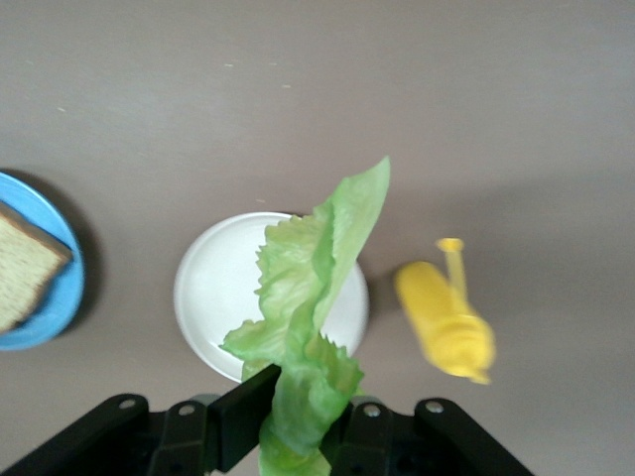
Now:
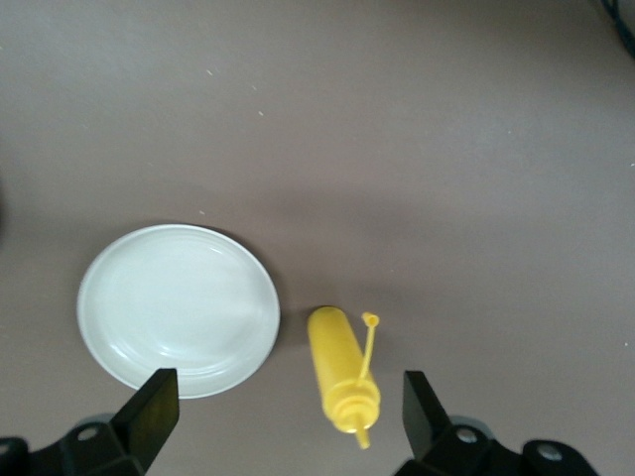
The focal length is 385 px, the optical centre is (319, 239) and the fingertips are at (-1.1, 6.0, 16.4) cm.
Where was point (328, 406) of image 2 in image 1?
[430, 353]
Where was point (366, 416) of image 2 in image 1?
[475, 351]
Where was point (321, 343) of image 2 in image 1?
[411, 296]
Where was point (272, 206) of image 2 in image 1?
[328, 175]
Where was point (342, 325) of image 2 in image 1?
[430, 274]
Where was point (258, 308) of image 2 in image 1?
[342, 284]
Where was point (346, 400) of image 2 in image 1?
[446, 340]
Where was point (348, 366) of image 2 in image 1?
[442, 308]
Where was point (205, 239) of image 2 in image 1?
[273, 223]
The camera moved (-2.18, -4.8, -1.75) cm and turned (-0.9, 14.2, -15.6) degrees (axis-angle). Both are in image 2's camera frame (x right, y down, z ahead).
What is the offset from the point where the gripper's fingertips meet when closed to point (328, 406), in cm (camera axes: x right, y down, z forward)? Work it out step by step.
Match in image 1: (430, 353)
Lens distortion: small
Corrected for the turn = (430, 353) rotated by (0.9, -14.2, 15.6) degrees = (300, 355)
Shift in y = 355 − 406 = -51 px
Pixels from centre = 355 − 239 = 116 px
Depth = (focal length × move down − pixels from centre × move ahead) ÷ shift = (385 × (-4.8) − 116 × (-1.75)) ÷ (-51) = (-1848 − (-203)) ÷ (-51) = -1645 ÷ (-51) = 32.3 cm
Right of the camera = (x − centre x) × depth ÷ focal length = (328 − 319) × 32.3 ÷ 385 = 0.8 cm
Down from the camera = (y − centre y) × depth ÷ focal length = (406 − 239) × 32.3 ÷ 385 = 14.0 cm
Offset = (right, down, depth) − fingertips = (0.8, 14.0, 32.3) − (-1.1, 6.0, 16.4) = (1.9, 8.0, 15.9) cm
Would the fingertips close on that exact spot? no
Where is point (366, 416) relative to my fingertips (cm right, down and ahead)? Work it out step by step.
Match in image 1: (475, 351)
Lens distortion: small
Corrected for the turn = (475, 351) rotated by (0.9, -14.2, 15.6) degrees = (341, 362)
Shift in y = 362 − 416 = -54 px
Pixels from centre = 362 − 239 = 123 px
Depth = (focal length × move down − pixels from centre × move ahead) ÷ shift = (385 × (-4.8) − 123 × (-1.75)) ÷ (-54) = (-1848 − (-215.25)) ÷ (-54) = -1632.75 ÷ (-54) = 30.2 cm
Right of the camera = (x − centre x) × depth ÷ focal length = (366 − 319) × 30.2 ÷ 385 = 3.7 cm
Down from the camera = (y − centre y) × depth ÷ focal length = (416 − 239) × 30.2 ÷ 385 = 13.9 cm
Offset = (right, down, depth) − fingertips = (3.7, 13.9, 30.2) − (-1.1, 6.0, 16.4) = (4.8, 7.9, 13.8) cm
Would the fingertips close on that exact spot? no
